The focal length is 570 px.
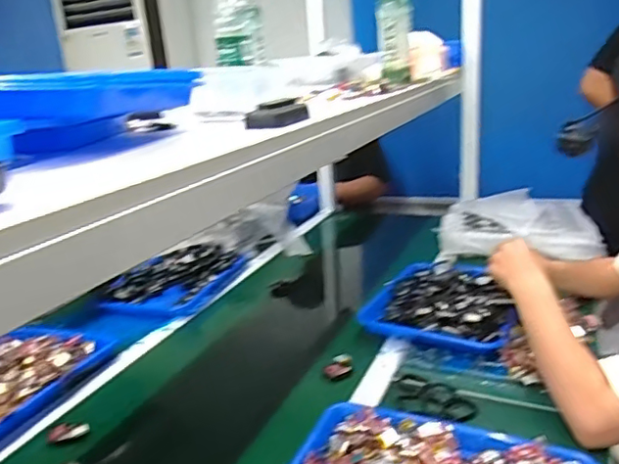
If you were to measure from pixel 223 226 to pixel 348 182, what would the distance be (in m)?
0.866

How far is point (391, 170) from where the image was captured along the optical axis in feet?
6.996

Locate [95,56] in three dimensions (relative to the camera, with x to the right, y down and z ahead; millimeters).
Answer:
(-864, -710, 2291)

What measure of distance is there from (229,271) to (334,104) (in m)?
0.539

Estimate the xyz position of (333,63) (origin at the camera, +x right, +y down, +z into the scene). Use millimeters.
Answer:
(55, -387, 1316)

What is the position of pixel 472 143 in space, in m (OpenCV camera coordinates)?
(0.435, -0.237, 1.545)

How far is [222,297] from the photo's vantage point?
4.178 feet

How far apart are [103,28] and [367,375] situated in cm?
193.4

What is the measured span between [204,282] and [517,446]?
0.776 meters

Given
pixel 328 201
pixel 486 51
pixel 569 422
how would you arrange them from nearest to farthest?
pixel 569 422
pixel 328 201
pixel 486 51

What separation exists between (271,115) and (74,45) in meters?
1.982

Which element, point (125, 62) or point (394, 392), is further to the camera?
point (125, 62)

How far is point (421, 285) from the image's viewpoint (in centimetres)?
107.6

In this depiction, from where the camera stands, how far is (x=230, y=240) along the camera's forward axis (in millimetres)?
1416

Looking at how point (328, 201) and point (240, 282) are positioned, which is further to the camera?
point (328, 201)

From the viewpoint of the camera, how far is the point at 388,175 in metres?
2.140

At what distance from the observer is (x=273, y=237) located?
4.787ft

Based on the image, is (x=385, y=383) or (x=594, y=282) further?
(x=594, y=282)

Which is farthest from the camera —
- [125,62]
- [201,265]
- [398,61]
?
[125,62]

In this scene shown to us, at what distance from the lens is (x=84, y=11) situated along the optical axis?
2215 millimetres

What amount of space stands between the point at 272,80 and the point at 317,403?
2.590ft

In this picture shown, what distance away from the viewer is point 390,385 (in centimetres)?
86.7

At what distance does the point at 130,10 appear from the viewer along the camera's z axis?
2185 mm
